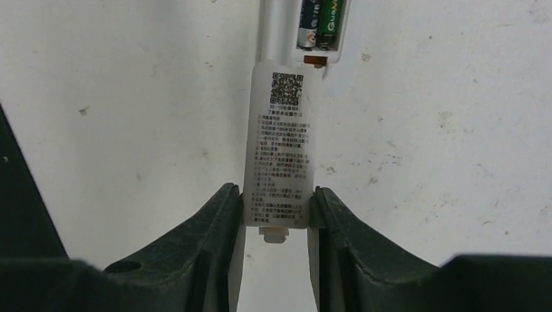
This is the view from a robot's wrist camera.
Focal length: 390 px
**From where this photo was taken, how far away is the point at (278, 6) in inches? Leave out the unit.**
7.2

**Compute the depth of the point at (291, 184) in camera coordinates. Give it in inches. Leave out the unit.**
5.2

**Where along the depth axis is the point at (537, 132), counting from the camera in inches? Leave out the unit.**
10.8

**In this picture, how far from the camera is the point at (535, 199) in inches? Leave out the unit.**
12.4

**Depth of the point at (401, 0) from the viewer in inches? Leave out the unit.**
8.1

